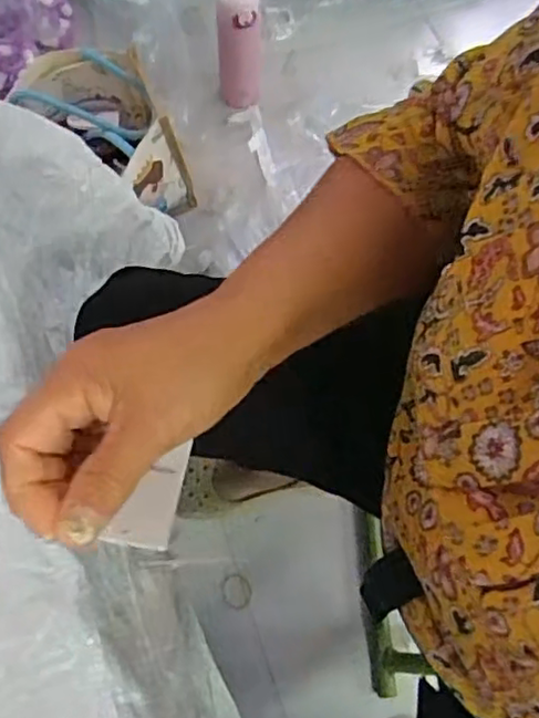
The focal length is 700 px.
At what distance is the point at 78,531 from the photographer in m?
0.300

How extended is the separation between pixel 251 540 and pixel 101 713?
537 millimetres

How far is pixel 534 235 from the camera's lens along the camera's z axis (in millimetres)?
285

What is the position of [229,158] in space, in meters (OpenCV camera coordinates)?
(-0.061, -0.315, 1.046)

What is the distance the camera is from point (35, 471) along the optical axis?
0.298m

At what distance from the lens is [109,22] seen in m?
1.111

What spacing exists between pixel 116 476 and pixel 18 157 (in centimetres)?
36.6

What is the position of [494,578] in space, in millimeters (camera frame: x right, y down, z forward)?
(97, 92, 317)

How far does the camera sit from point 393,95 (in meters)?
1.086

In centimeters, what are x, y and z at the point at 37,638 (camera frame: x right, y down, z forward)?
(-11.8, 13.8, 36.9)

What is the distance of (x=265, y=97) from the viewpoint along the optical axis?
3.487 ft

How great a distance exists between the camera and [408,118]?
39.0 centimetres

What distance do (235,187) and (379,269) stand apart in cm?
67.1

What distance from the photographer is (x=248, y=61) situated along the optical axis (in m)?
1.079

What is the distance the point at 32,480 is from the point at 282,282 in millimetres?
146

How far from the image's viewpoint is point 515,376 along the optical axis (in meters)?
0.304
